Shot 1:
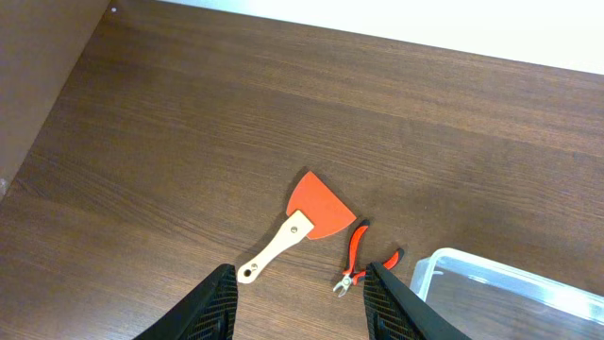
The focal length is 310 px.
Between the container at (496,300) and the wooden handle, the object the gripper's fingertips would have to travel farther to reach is the container.
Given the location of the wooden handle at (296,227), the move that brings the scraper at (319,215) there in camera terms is 0.033 m to the left, 0.015 m down and 0.007 m back.
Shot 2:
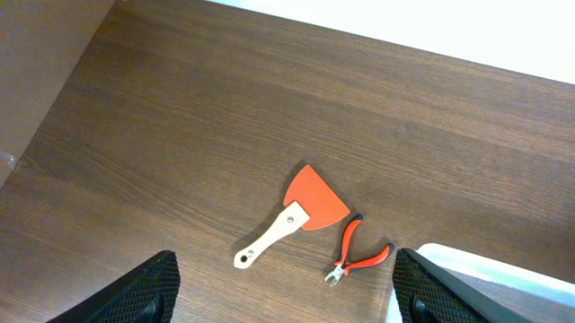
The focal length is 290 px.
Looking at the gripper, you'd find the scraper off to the right in this shot.
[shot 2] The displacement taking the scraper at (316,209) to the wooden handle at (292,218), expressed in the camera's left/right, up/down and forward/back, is 0.037 m to the left, 0.013 m down and 0.005 m back.
